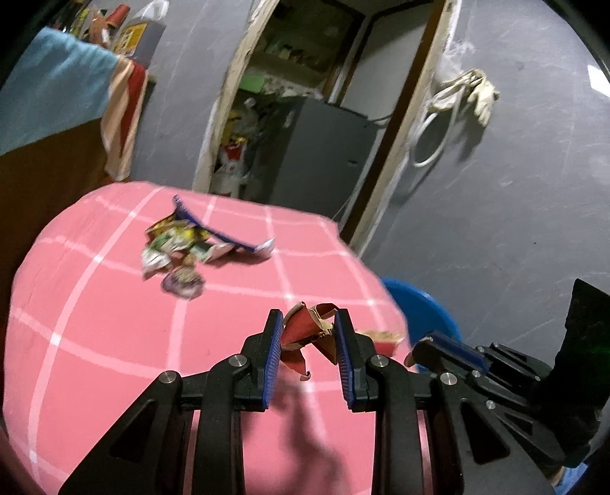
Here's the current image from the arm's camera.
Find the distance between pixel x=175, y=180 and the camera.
24.8 inches
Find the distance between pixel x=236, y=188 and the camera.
62.8 inches
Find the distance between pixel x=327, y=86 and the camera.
63.4 inches
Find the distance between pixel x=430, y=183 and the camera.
33.8 inches
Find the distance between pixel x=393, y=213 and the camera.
39.8 inches
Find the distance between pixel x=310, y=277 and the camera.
11.6 inches
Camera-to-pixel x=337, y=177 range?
49.0 inches
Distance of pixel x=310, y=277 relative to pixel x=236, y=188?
58.8 inches
